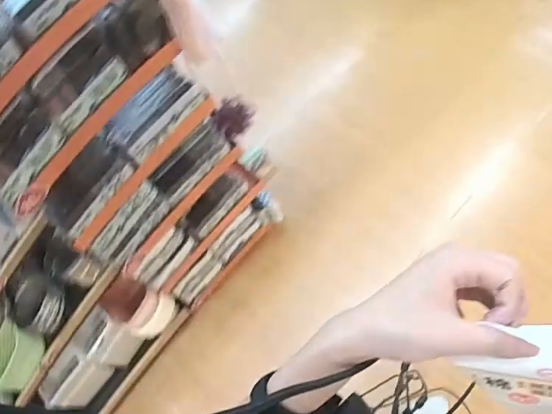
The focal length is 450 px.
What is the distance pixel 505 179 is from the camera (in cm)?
151.5

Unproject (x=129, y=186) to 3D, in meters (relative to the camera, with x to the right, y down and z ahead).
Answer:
(-0.386, -0.058, 1.141)

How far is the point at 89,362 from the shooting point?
59.99 inches

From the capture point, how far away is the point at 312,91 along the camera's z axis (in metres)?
1.989

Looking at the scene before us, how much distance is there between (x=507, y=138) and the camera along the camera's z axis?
154.3 cm

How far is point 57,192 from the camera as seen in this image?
1.020 meters

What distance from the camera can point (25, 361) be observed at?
136.7 centimetres

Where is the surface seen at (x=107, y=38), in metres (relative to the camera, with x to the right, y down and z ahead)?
(-0.370, -0.349, 0.860)

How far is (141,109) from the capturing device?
1088 mm

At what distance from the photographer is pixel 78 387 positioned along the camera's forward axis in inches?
60.18

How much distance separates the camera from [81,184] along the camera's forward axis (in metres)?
1.063
